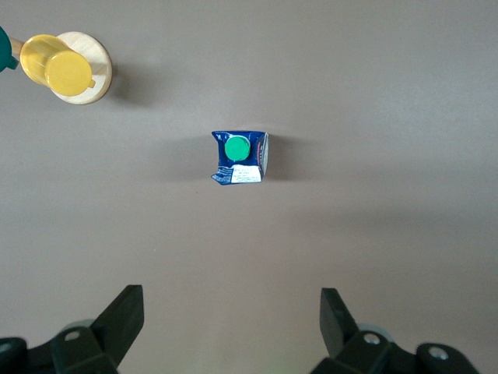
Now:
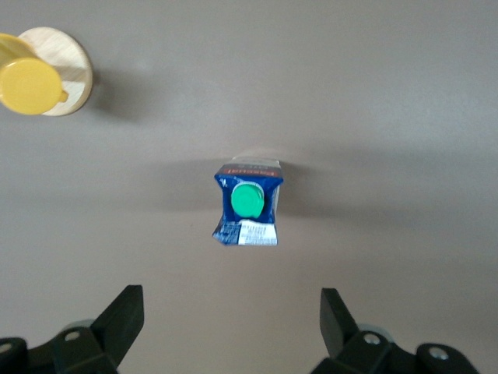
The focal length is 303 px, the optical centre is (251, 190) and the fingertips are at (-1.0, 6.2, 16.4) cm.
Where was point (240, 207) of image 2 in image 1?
[231, 153]
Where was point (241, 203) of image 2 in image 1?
[232, 150]
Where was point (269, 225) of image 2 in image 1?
[254, 166]
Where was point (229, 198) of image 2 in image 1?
[223, 147]
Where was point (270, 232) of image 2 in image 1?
[255, 172]
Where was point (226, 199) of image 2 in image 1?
[221, 149]
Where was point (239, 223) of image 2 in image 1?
[231, 167]
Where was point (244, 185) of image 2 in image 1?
[234, 137]
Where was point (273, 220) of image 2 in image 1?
[258, 164]
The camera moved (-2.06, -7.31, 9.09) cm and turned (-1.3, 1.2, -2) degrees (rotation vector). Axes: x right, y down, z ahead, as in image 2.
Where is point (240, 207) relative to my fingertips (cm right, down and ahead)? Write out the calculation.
Match in image 1: (231, 153)
Lens distortion: small
With the camera's turn undone = (231, 153) rotated by (1.3, -1.2, 2) degrees = (226, 145)
Parallax in y = 145 - 207 = -62 px
Pixels from centre = 145 - 190 = -45 px
Depth = (focal length * move down - pixels from centre * move ahead) / parallax = (303 * (-7.31) - (-45) * 9.09) / (-62) = (-2214.93 - (-409.05)) / (-62) = -1805.88 / (-62) = 29.1 cm
Right of the camera = (x - centre x) * depth / focal length = (240 - 251) * 29.1 / 303 = -1.1 cm
Down from the camera = (y - centre y) * depth / focal length = (207 - 190) * 29.1 / 303 = 1.6 cm
From the fingertips = (right, down, depth) - fingertips = (-1.1, 1.6, 29.1) - (-1.0, 6.2, 16.4) = (-0.1, -4.6, 12.7) cm
Between the fingers? no
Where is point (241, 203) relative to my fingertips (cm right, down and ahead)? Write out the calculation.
Match in image 1: (232, 150)
Lens distortion: small
With the camera's turn undone = (232, 150) rotated by (1.3, -1.2, 2) degrees = (227, 142)
Parallax in y = 142 - 203 = -61 px
Pixels from centre = 142 - 190 = -48 px
Depth = (focal length * move down - pixels from centre * move ahead) / parallax = (303 * (-7.31) - (-48) * 9.09) / (-61) = (-2214.93 - (-436.32)) / (-61) = -1778.61 / (-61) = 29.2 cm
Right of the camera = (x - centre x) * depth / focal length = (241 - 251) * 29.2 / 303 = -1.0 cm
Down from the camera = (y - centre y) * depth / focal length = (203 - 190) * 29.2 / 303 = 1.3 cm
From the fingertips = (right, down, depth) - fingertips = (-1.0, 1.3, 29.2) - (-1.0, 6.2, 16.4) = (0.0, -4.9, 12.8) cm
Between the fingers? no
